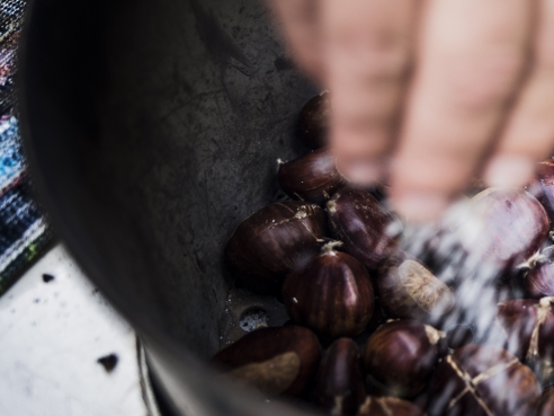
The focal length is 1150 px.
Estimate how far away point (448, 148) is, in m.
0.291
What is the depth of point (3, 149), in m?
0.403
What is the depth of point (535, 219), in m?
0.392
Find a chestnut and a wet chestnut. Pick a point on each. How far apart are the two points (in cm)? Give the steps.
Chestnut: at (482, 395), depth ≈ 34.3 cm
Wet chestnut: at (271, 360), depth ≈ 34.9 cm
Difference across the image ≈ 6.4 cm
Depth difference = 34.9 - 34.3 = 0.6 cm
Total distance = √(difference across the image² + depth difference²) = √(6.4² + 0.6²) = 6.4 cm
